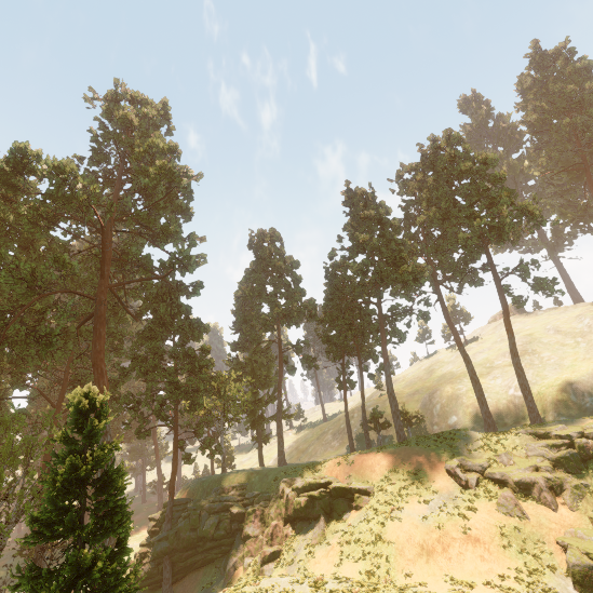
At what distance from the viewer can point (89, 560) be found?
13414 mm

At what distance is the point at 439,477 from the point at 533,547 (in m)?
6.47

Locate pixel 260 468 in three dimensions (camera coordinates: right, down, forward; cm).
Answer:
(-404, 1974, 4097)

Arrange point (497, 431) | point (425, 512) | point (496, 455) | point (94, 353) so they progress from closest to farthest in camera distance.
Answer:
1. point (425, 512)
2. point (496, 455)
3. point (94, 353)
4. point (497, 431)

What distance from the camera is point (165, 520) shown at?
34343 mm

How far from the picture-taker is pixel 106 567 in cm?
1542

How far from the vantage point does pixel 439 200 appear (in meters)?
40.6

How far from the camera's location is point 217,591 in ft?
96.0

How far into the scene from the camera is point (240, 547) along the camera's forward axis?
31.5m

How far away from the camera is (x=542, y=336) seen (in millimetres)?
51685

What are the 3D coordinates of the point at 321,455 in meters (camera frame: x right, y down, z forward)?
(3.82, 23.72, 52.87)

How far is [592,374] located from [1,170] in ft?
193

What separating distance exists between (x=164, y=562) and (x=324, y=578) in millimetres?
21742

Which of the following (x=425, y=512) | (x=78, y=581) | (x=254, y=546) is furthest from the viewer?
(x=254, y=546)

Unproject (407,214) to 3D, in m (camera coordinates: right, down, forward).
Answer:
(15.62, -11.55, 47.41)

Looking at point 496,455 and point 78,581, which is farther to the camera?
point 496,455

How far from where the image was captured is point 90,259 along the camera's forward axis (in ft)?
131

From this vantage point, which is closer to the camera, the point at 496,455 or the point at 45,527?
the point at 45,527

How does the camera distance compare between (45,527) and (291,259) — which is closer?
(45,527)

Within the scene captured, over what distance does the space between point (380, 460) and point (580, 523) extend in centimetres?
1314

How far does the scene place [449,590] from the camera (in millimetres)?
18663

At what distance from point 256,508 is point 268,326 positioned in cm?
1782

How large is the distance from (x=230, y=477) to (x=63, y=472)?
89.3ft
